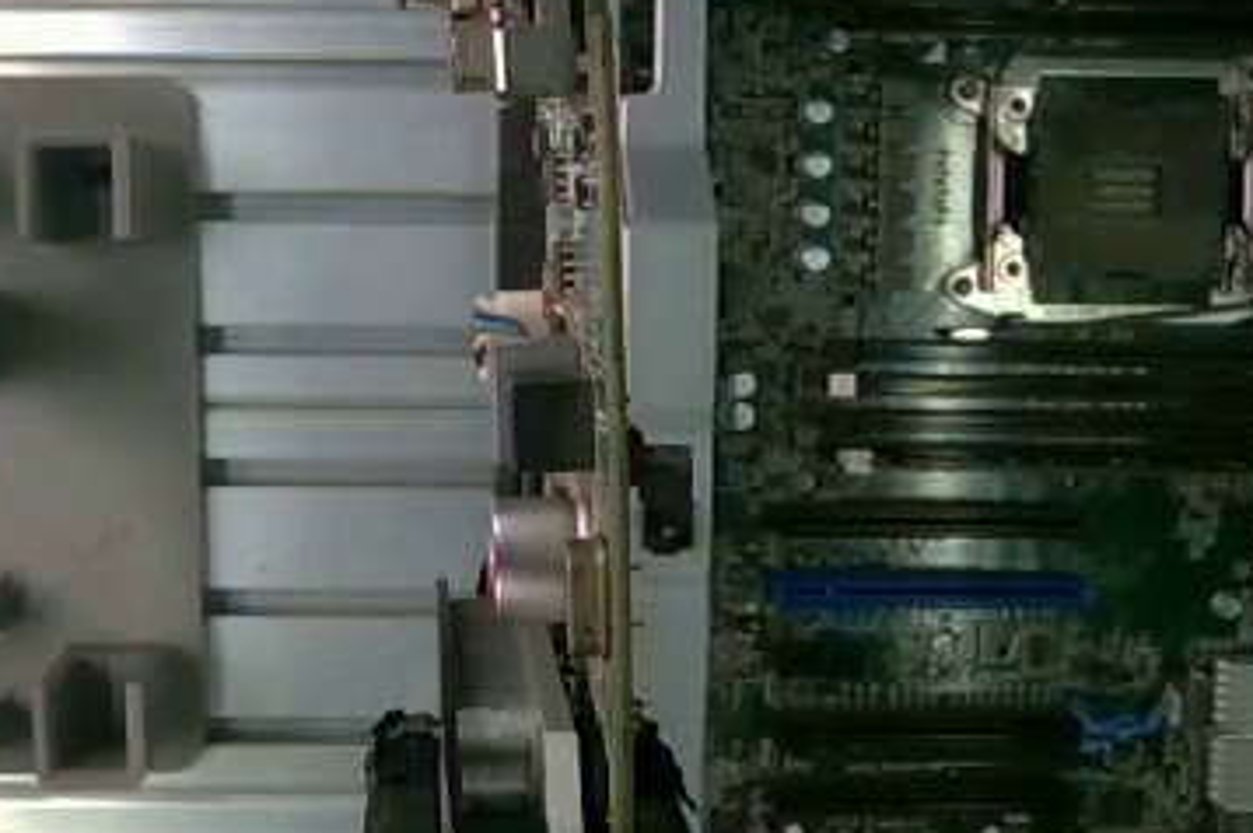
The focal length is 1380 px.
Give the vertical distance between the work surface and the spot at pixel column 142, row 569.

0.000 meters

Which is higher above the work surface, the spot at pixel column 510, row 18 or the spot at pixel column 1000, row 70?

the spot at pixel column 510, row 18

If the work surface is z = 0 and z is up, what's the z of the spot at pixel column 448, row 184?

0.000 meters

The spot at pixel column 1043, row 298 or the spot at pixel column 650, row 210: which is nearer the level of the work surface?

the spot at pixel column 1043, row 298

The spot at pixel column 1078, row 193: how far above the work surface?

0.016 meters

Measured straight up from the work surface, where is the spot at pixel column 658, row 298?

0.166 meters

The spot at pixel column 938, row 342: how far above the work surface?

0.016 meters

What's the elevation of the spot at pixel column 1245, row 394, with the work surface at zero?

0.015 meters

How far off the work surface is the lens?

0.411 meters

